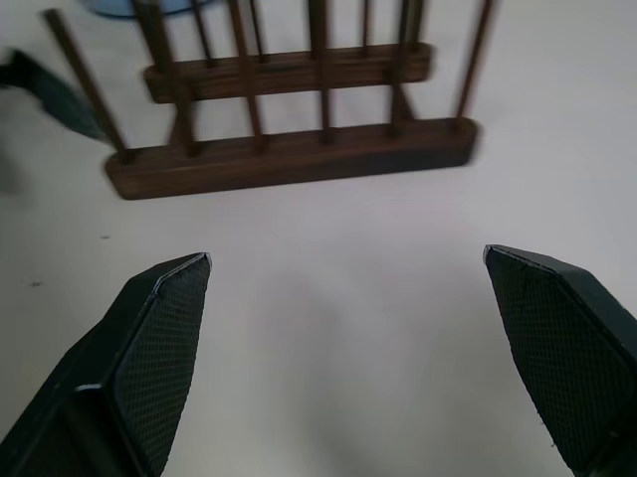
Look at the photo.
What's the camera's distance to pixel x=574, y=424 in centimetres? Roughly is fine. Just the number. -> 7
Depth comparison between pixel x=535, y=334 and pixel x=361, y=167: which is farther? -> pixel x=361, y=167
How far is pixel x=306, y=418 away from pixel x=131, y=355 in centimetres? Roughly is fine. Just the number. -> 10
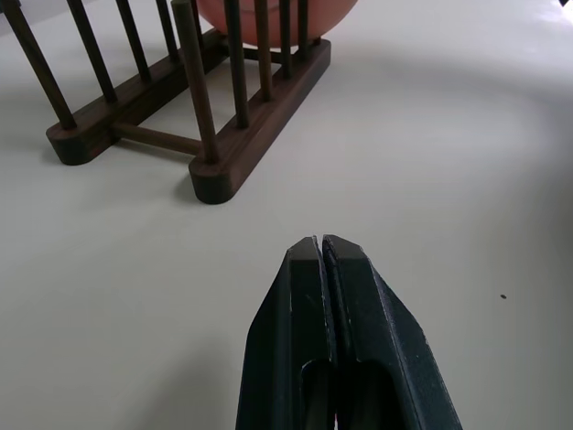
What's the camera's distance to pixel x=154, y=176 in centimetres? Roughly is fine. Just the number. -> 21
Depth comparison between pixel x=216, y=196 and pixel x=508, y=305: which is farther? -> pixel x=216, y=196
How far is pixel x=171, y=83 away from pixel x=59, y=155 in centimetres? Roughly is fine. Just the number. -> 10
